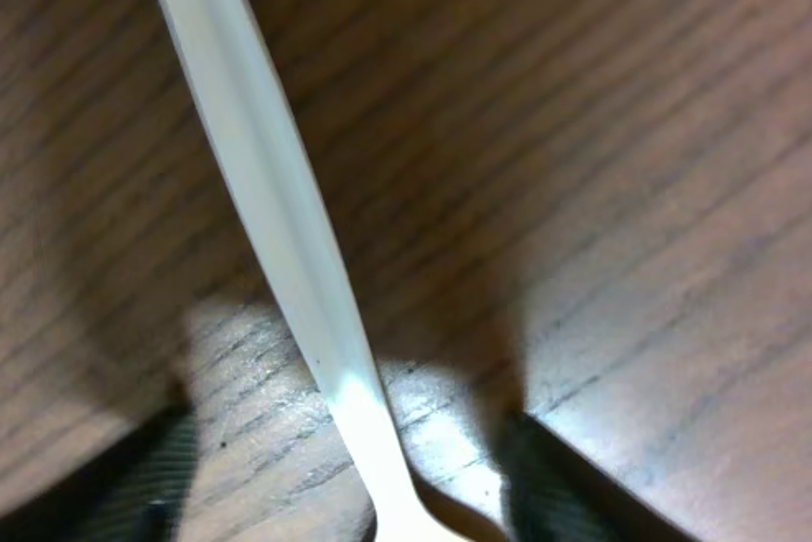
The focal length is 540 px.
The white spoon is located 6.1 cm from the end effector's fingertips.
